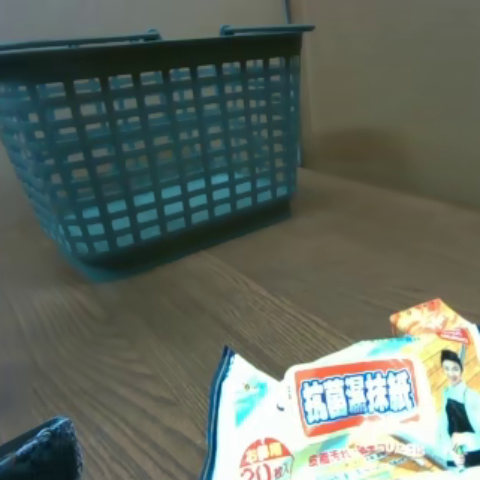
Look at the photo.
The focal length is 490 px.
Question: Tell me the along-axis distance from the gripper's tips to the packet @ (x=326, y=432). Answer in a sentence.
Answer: The along-axis distance from the fingertips to the packet @ (x=326, y=432) works out to 161 mm.

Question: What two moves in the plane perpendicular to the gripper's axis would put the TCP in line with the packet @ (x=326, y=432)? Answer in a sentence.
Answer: In the tool frame, pointing the fingers straight at the packet @ (x=326, y=432) calls for a shift of 9 mm right and 149 mm down.

